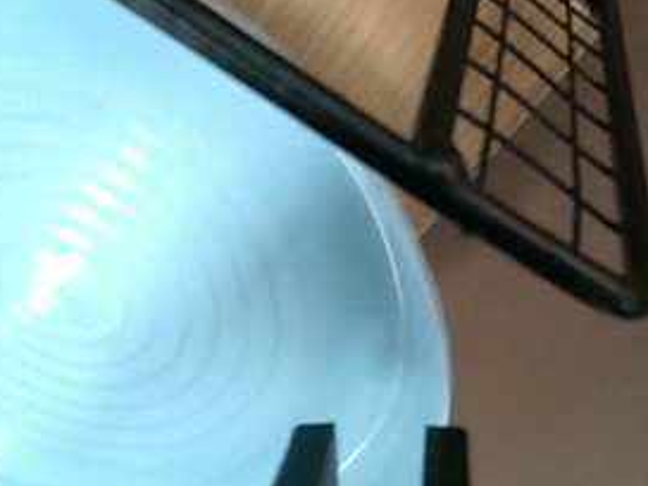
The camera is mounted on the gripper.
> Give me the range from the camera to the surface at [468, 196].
8.8 cm
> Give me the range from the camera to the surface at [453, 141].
9.2 cm
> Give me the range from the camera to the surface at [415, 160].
8.8 cm
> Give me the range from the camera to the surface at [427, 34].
17.4 cm
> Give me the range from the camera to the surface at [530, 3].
15.9 cm
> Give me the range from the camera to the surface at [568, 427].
44.8 cm
